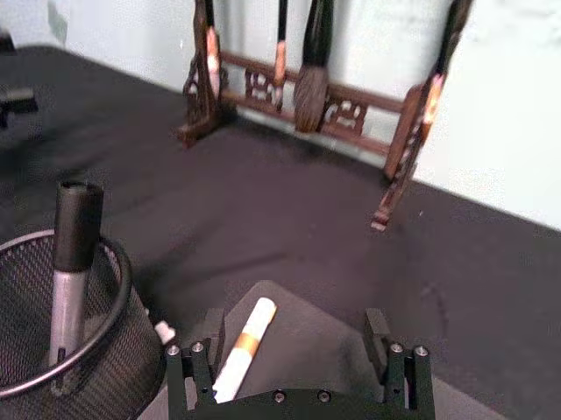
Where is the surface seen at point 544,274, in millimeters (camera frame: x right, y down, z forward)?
(230, 55, 295)

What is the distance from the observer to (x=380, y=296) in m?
0.28

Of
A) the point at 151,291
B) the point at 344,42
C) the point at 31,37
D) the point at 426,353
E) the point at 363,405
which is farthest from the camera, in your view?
the point at 31,37

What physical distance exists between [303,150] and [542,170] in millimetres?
243

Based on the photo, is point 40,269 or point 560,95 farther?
point 560,95

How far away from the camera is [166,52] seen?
0.52m

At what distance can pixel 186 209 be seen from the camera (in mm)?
344

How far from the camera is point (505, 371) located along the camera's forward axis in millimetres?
234

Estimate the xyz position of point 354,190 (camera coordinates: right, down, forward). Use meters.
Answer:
(0.082, -0.022, 0.373)

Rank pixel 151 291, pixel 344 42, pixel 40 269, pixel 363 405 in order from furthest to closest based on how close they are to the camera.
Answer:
pixel 344 42, pixel 151 291, pixel 40 269, pixel 363 405

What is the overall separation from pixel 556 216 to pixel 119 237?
413 mm

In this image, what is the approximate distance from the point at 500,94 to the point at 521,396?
0.24 meters

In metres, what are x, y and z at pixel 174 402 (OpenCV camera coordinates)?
(-0.036, 0.066, 0.118)

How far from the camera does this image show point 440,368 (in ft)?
0.77

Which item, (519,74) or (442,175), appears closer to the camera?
(519,74)

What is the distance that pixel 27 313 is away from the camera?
0.688ft

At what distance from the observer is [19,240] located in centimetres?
18.8

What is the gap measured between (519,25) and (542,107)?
70 millimetres

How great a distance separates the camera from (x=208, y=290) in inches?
10.87

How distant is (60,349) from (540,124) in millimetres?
393

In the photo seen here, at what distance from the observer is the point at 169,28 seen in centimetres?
48.7

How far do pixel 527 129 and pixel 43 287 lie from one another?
39.4cm

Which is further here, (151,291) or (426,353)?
(151,291)
